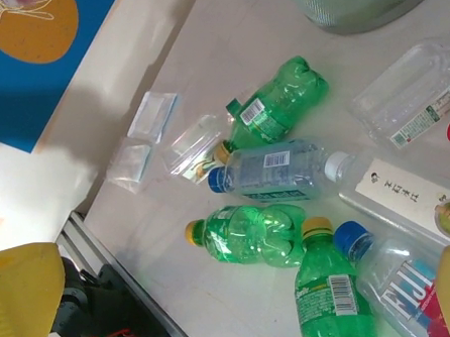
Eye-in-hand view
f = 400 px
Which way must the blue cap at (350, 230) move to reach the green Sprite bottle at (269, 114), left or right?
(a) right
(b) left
(b) left
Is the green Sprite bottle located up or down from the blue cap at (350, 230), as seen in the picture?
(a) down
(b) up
(b) up
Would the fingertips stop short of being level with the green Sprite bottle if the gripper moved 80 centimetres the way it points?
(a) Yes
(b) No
(b) No
